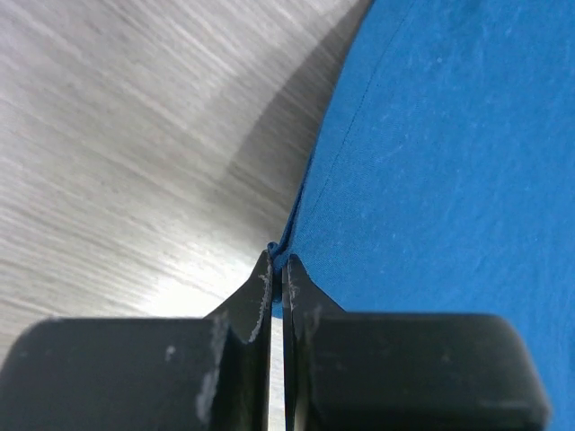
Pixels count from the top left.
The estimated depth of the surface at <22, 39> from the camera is 14 cm.
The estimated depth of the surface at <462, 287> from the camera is 28 cm.
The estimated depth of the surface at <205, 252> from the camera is 20 cm.
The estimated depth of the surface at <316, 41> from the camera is 19 cm.
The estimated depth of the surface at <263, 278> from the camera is 11 cm.
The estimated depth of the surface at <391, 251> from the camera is 24 cm.
